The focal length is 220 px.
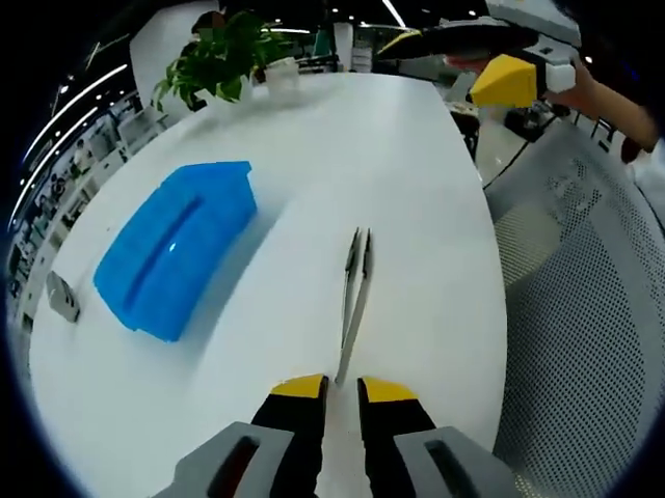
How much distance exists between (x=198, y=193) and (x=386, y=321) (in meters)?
0.252

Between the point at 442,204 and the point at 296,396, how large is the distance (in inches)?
8.59

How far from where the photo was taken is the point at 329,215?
0.200m

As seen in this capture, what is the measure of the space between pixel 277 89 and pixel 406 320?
1.944ft

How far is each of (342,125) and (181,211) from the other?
0.305 meters

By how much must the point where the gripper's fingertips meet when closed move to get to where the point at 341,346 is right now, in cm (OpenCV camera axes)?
(-0.6, -0.9, 2.0)

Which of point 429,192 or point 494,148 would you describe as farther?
point 494,148

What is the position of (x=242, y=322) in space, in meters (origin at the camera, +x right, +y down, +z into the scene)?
(-0.074, 0.038, 0.143)

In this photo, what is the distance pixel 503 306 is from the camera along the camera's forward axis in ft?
0.479

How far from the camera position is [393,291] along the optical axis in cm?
15.7

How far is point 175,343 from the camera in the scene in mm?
129

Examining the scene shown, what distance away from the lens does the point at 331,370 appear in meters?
0.126

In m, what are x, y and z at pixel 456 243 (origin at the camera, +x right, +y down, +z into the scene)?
(0.102, -0.024, 0.182)

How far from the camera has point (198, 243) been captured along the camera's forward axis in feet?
0.455

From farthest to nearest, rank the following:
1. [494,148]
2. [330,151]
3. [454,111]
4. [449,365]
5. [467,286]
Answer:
1. [454,111]
2. [494,148]
3. [330,151]
4. [467,286]
5. [449,365]

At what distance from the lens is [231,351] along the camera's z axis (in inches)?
5.15

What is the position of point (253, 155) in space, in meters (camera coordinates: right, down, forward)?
(-0.141, -0.176, 0.282)

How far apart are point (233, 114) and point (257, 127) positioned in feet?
0.806

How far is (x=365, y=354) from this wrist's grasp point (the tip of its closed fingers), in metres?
0.020

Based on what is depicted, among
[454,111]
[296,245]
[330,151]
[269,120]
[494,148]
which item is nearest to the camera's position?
[296,245]

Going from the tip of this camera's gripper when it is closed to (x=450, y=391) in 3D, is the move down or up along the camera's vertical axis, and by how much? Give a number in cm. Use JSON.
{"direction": "down", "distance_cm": 2.1}

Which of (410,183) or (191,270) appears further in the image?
(410,183)

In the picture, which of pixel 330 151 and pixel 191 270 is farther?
pixel 330 151

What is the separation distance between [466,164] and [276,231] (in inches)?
11.28

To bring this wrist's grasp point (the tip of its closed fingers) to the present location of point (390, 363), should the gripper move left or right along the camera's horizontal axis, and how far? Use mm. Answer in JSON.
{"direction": "right", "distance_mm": 25}

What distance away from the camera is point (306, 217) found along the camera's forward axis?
19.9 centimetres

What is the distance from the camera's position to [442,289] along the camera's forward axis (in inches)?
6.16
